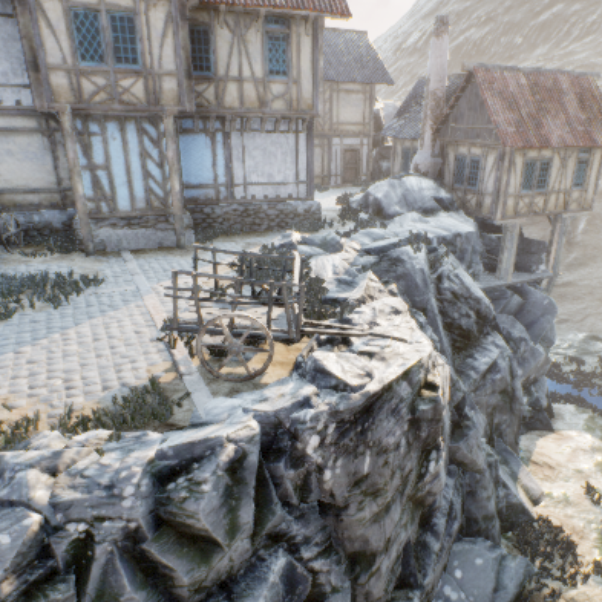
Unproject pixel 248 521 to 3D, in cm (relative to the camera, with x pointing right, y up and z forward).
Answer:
(-65, -283, 623)

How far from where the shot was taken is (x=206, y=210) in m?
17.7

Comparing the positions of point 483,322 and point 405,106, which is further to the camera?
point 405,106

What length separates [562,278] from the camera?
3762 centimetres

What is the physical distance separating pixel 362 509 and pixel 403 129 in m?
23.2

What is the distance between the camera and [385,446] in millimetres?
7249

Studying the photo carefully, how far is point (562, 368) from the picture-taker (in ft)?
92.8

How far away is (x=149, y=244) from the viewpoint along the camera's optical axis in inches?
634

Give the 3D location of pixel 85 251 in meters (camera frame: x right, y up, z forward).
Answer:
(-6.49, 1.45, 15.57)

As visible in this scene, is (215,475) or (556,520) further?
(556,520)

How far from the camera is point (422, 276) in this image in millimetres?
14249

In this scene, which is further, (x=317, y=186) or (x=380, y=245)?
(x=317, y=186)

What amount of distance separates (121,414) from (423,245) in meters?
11.3

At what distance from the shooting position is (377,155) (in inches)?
1252

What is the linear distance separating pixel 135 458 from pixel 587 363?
29.7m

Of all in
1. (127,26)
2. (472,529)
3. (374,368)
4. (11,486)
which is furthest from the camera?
(127,26)

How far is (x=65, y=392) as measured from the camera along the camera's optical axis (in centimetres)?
776

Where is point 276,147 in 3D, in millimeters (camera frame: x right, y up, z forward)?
(-813, 5471, 18000)

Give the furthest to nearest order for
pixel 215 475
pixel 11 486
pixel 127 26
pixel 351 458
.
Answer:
pixel 127 26, pixel 351 458, pixel 215 475, pixel 11 486

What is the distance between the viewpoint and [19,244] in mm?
15844

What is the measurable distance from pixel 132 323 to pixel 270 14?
1133 centimetres

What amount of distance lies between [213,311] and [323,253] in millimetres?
6695

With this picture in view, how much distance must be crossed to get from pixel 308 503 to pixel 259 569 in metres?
1.09
